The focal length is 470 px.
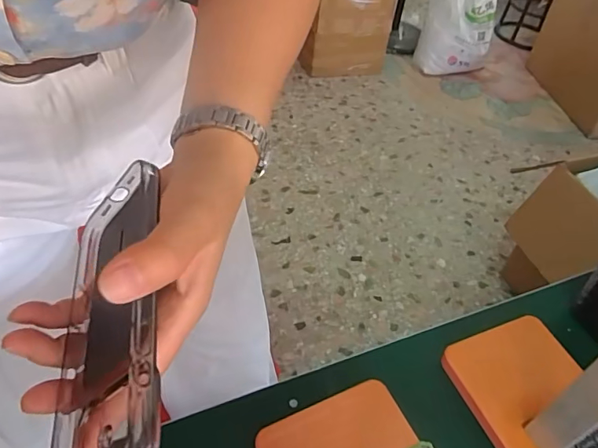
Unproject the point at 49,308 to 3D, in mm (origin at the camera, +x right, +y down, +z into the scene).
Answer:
(-128, 44, 255)

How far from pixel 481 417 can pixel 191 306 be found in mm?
228

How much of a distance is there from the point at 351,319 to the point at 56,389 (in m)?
1.085

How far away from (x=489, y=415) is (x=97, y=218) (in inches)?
11.53

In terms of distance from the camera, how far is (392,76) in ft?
7.630

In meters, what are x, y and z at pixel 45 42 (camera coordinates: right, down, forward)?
(-0.129, -0.093, 0.255)

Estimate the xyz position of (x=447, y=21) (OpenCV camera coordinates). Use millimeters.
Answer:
(718, -966, 2238)

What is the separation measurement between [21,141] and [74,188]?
0.221 feet

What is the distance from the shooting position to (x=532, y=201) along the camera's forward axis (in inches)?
47.33

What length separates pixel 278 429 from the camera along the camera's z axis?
0.313 meters

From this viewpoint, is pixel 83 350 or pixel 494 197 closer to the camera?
pixel 83 350

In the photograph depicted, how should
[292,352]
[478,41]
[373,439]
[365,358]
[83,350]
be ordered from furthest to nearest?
[478,41] > [292,352] > [365,358] > [373,439] > [83,350]

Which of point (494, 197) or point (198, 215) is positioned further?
point (494, 197)

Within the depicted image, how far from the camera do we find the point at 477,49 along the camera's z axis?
7.435 ft

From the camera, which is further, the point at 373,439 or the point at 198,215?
the point at 373,439

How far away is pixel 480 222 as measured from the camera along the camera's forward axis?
1.598 m

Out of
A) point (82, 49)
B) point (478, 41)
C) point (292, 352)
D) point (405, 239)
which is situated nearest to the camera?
point (82, 49)

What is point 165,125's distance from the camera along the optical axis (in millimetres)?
449

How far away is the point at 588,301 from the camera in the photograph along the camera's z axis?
39.2cm

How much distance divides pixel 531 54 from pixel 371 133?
124.9 cm

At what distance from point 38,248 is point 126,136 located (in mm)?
162

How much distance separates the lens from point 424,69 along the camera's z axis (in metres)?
2.356

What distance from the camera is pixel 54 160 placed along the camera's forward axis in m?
0.389
